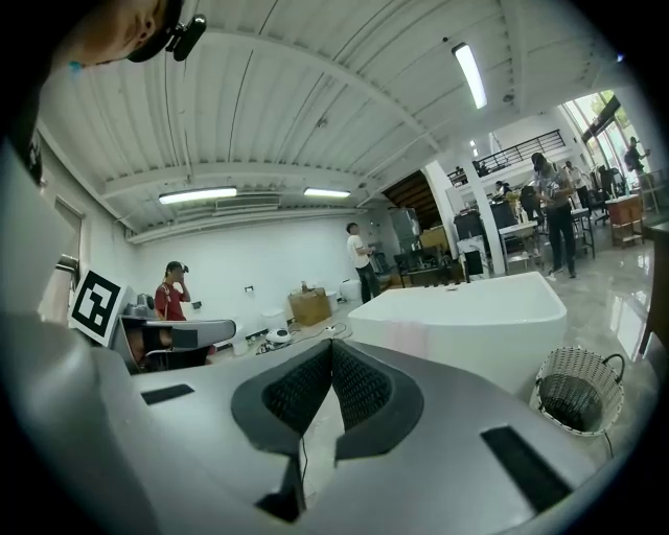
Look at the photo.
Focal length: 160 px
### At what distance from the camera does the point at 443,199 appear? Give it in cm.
335.3 centimetres

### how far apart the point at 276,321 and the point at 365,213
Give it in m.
4.940 metres

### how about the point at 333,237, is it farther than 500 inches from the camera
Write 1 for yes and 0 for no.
0

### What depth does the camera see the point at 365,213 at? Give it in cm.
591.4 centimetres

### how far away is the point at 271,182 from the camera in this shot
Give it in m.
2.737 metres

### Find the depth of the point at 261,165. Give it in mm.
2100 millimetres

